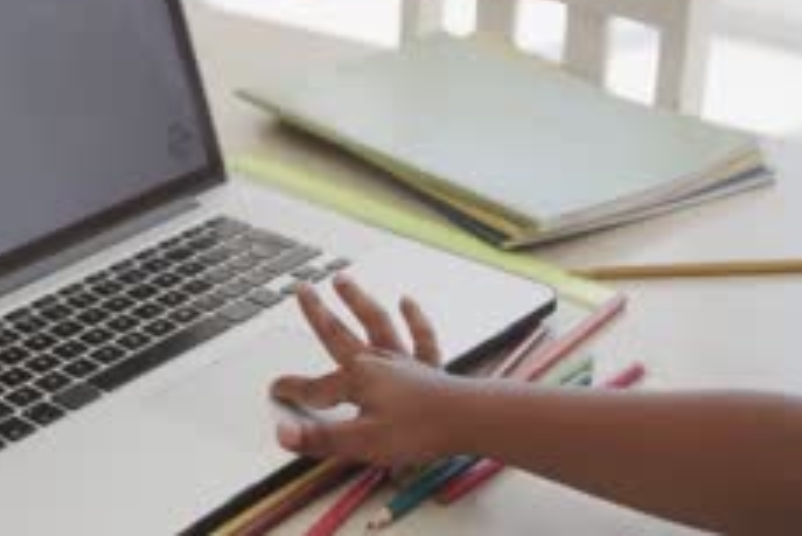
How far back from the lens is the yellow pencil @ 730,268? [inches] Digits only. 55.3
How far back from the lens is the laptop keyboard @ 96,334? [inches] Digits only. 51.8
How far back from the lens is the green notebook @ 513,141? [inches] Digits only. 60.8
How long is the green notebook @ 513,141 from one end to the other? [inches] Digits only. 12.6
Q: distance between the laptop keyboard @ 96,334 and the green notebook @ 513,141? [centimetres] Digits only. 34.4
